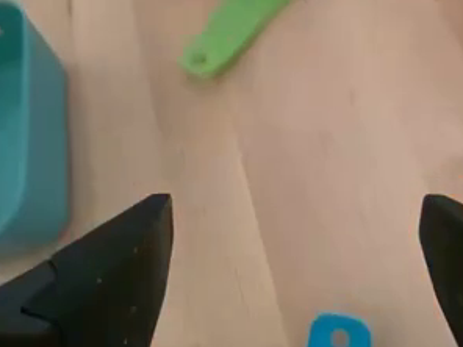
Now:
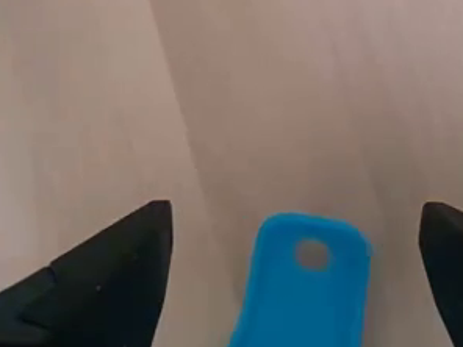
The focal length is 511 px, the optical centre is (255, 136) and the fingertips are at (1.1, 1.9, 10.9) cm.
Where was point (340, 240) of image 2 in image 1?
[355, 329]
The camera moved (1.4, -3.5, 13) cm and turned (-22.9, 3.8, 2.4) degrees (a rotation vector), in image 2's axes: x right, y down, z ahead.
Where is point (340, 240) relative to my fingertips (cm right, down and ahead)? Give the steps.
Match in image 1: (355, 329)
Lens distortion: small
With the camera's turn undone = (355, 329) rotated by (22.9, -3.8, -2.4) degrees = (318, 112)
Disparity in y = 112 - 240 = -128 px
Pixels from centre = 112 - 136 = -24 px
Depth = (focal length * move down - pixels from centre * move ahead) / disparity = (511 * (-3.5) - (-24) * 13) / (-128) = (-1788.5 - (-312)) / (-128) = -1476.5 / (-128) = 11.5 cm
Right of the camera = (x - centre x) * depth / focal length = (340 - 255) * 11.5 / 511 = 1.9 cm
Down from the camera = (y - centre y) * depth / focal length = (240 - 136) * 11.5 / 511 = 2.3 cm
From the fingertips = (right, down, depth) - fingertips = (1.9, 2.3, 11.5) - (1.1, 1.9, 10.9) = (0.8, 0.4, 0.6) cm
If I closed now, would that point be between the fingertips? yes
